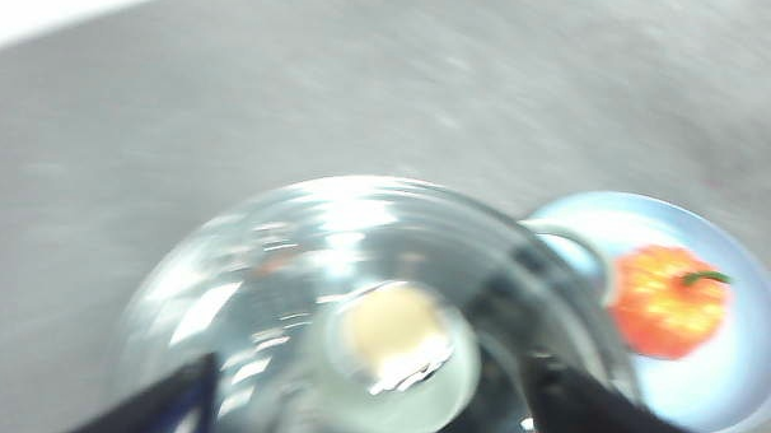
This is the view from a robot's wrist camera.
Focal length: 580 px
how far sideways is the plate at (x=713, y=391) from the tool tip
a) right by 24.1 centimeters
b) left by 24.1 centimeters
Answer: a
how far sideways is the lid from the tool tip
I need it in cm.
Answer: left by 0.2 centimeters
Please tell me how far I should go up or down in the tool frame to center on the plate.
a) down by 16.5 centimeters
b) up by 16.5 centimeters
Answer: a
Distance from the jaw tips to the plate along the approach axis?
a) 23.6 centimeters
b) 5.1 centimeters
c) 14.2 centimeters
d) 8.5 centimeters
Answer: a
